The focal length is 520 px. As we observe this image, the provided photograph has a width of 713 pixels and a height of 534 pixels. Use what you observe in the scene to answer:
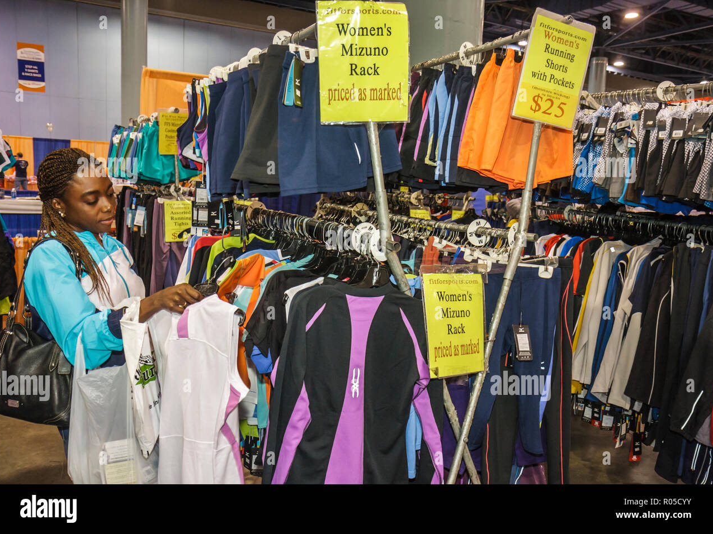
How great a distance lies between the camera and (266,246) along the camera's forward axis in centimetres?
291

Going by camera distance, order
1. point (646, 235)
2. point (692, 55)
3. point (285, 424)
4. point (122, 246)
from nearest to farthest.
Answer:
point (285, 424) → point (122, 246) → point (646, 235) → point (692, 55)

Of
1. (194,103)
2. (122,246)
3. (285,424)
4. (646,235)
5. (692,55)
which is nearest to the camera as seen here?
(285,424)

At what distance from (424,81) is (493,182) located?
0.63 m

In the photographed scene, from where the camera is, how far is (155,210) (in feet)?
14.7

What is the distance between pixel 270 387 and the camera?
2304mm

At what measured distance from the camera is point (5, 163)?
447 centimetres

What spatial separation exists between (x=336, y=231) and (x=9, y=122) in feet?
35.4

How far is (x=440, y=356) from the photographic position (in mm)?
1790

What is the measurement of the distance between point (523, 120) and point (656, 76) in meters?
17.8

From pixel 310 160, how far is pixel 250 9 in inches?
421

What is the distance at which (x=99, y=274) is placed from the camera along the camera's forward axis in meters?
2.09

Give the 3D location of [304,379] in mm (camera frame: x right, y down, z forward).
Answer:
(-174, 378, 1759)

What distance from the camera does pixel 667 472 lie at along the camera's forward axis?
2841mm

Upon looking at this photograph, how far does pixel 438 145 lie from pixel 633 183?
1.52m

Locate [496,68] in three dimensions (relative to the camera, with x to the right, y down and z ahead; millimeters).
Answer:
(667, -943, 2497)

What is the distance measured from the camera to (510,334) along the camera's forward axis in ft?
6.88

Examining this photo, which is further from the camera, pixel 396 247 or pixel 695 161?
pixel 695 161

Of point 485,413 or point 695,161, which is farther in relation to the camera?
point 695,161

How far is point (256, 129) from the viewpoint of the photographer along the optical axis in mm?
1964

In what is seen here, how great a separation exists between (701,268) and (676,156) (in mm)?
721

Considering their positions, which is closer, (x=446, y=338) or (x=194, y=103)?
(x=446, y=338)
